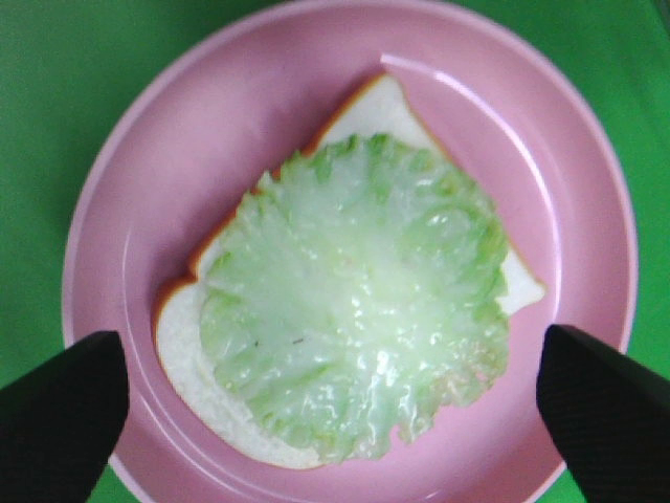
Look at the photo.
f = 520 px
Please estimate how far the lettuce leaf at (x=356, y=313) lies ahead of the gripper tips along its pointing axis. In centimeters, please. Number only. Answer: 6.5
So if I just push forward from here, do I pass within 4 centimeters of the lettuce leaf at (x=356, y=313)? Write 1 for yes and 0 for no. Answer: 1
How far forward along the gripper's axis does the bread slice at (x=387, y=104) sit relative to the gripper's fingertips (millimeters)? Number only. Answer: 90
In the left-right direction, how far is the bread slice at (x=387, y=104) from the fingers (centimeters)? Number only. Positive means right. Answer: +2.1
